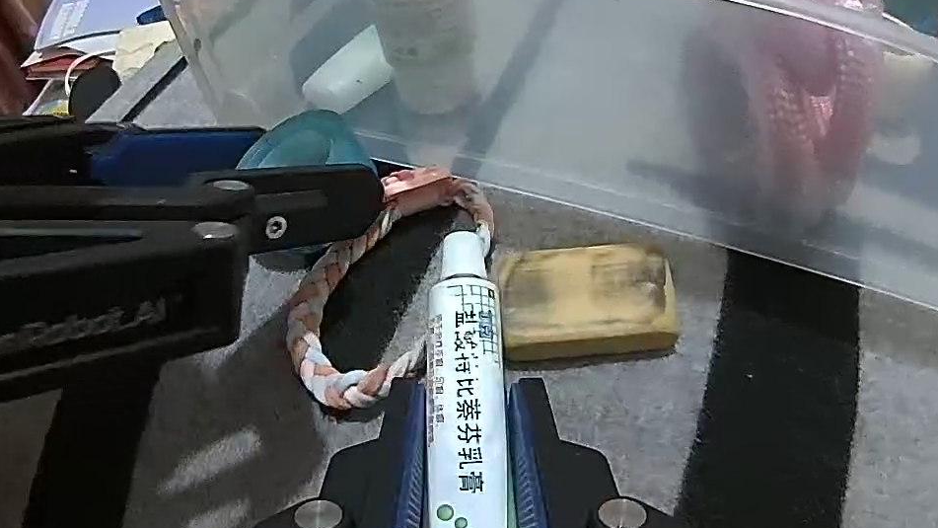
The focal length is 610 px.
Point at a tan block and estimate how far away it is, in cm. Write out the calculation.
Position in the image: (592, 302)
Endpoints: (582, 247), (590, 358)
Apparent size = sqrt((590 - 582)**2 + (358 - 247)**2) = 111 px
True size ~ 2.5 cm
Depth = focal length * true size / apparent size = 610 * 2.5 / 111 = 13.7 cm
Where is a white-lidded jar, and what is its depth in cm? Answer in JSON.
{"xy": [424, 28], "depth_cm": 12.9}
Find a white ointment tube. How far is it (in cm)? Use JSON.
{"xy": [467, 414], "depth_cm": 10.8}
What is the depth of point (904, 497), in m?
0.097
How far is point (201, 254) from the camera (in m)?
0.082
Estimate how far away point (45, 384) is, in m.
0.068
